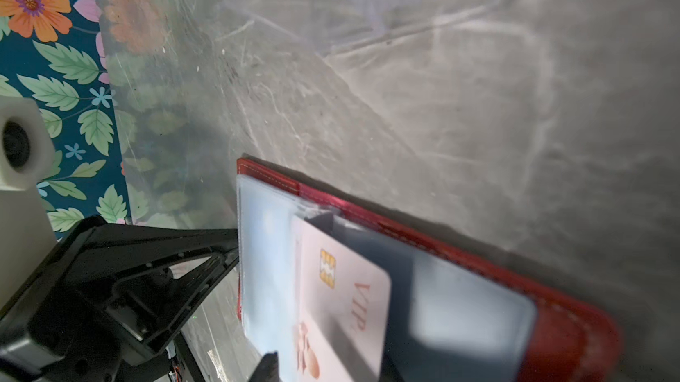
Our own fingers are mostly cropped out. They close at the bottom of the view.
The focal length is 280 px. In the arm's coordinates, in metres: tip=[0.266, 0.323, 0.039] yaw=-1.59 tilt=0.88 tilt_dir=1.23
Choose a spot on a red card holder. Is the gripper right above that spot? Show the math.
Red card holder: pixel (573, 351)
Spot straight below the gripper: (331, 358)
Offset right in the image ≈ 0.058 m
Offset up in the image ≈ 0.027 m
Image right, in the arm's axes = (cos(yaw), sin(yaw)) = (cos(-1.59), sin(-1.59)) = (-0.019, -1.000)
Image up, in the arm's axes = (-sin(yaw), cos(yaw)) = (1.000, -0.019)
Move = offset right · image right + offset up · image up = 0.058 · (-0.019, -1.000) + 0.027 · (1.000, -0.019) = (0.026, -0.059) m
Target = tip + move = (0.266, 0.323) + (0.026, -0.059) = (0.292, 0.264) m
Distance to move = √(0.026² + (-0.059)²) = 0.064 m
Lined up (within 0.02 m)? 0.064 ≥ 0.02, so no
